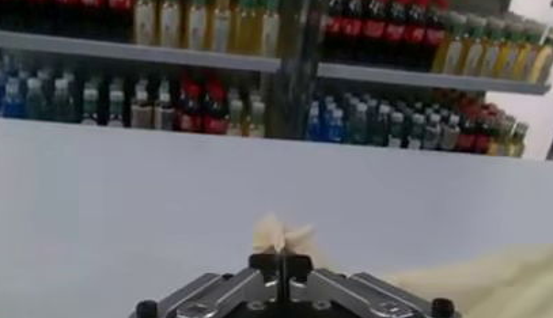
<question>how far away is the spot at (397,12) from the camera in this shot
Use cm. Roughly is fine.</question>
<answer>Its depth is about 141 cm.</answer>
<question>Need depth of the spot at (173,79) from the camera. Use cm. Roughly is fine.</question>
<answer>The spot at (173,79) sits about 148 cm away.</answer>
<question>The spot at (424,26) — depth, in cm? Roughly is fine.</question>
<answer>It's about 144 cm away.</answer>
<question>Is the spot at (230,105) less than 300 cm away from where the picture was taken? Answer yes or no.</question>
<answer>yes</answer>
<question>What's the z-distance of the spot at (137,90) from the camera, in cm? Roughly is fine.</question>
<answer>The depth is 136 cm.</answer>
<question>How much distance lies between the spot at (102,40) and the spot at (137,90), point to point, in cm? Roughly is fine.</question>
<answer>About 19 cm.</answer>
